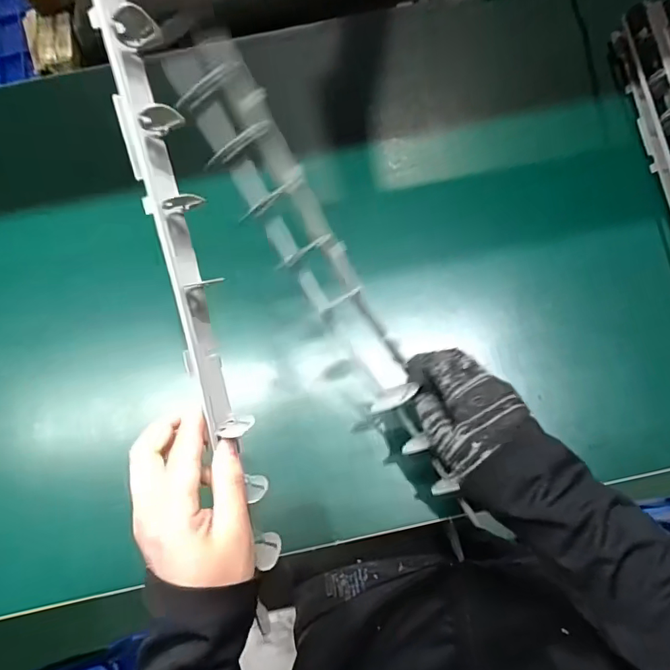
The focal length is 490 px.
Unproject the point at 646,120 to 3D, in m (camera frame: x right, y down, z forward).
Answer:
(0.344, -0.237, 0.546)

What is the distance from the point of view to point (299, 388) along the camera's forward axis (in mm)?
501

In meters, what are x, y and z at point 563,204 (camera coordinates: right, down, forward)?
(0.260, -0.149, 0.562)

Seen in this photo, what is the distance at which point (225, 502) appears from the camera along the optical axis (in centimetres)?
29.1

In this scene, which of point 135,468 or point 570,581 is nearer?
point 135,468

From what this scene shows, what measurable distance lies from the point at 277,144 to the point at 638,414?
1.416 ft

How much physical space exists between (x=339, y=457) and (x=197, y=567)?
231mm

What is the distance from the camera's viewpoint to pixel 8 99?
61.3 cm

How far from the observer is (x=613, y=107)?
573 millimetres

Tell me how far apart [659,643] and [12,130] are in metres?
0.819

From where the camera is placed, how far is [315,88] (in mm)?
599

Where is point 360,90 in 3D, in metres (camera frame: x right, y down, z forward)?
(0.031, -0.294, 0.594)

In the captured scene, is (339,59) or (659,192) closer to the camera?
(659,192)

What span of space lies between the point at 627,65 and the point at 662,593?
55.8 centimetres

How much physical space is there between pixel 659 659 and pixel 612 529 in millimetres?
74

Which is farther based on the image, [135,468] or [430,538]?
[430,538]

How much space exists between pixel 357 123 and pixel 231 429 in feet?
1.397

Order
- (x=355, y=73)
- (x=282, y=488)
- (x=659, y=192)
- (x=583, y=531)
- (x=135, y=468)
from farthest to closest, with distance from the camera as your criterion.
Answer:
(x=355, y=73)
(x=659, y=192)
(x=282, y=488)
(x=583, y=531)
(x=135, y=468)

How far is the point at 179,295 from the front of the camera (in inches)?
11.07

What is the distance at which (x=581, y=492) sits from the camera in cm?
34.3

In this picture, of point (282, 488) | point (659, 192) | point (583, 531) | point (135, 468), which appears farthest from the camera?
point (659, 192)

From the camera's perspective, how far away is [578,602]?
1.134ft

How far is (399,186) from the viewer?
572 millimetres
